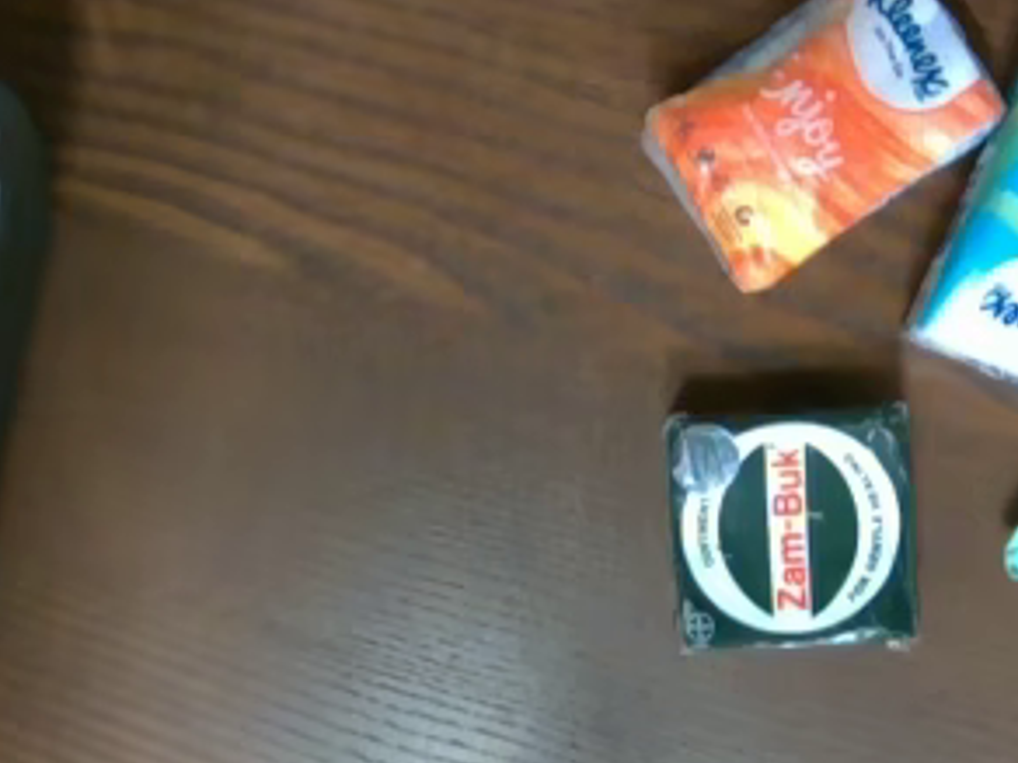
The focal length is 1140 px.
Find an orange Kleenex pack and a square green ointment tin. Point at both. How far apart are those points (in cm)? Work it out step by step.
Orange Kleenex pack: at (855, 102), depth: about 26.8 cm
Square green ointment tin: at (793, 486), depth: about 29.3 cm
Gap in the image plane: about 9.1 cm
Depth gap = 29.3 - 26.8 = 2.5 cm
Total distance = sqrt(gap in the image plane^2 + depth gap^2) = sqrt(9.1^2 + 2.5^2) = 9.4 cm
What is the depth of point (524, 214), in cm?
31.9
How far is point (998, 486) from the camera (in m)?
0.308
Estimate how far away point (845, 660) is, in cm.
32.2
